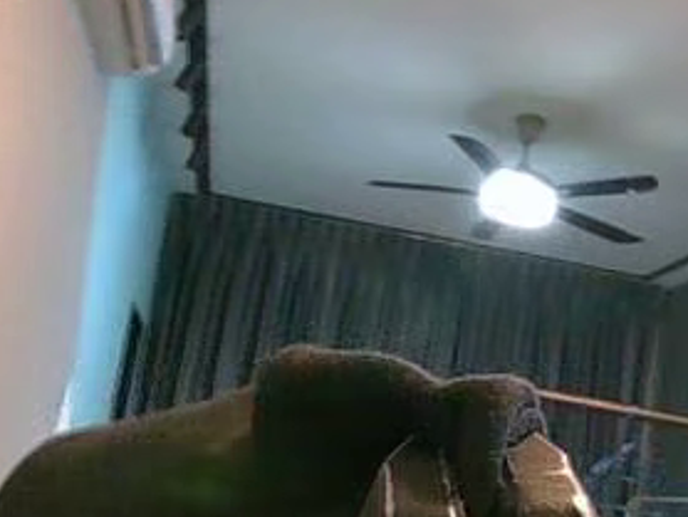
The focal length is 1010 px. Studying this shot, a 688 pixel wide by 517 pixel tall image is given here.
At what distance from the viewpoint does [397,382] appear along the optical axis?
107 millimetres

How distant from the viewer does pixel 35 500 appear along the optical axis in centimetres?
13.7

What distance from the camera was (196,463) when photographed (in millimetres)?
127

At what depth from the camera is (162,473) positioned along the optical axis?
0.424ft

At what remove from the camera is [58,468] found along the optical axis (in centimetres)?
14.0
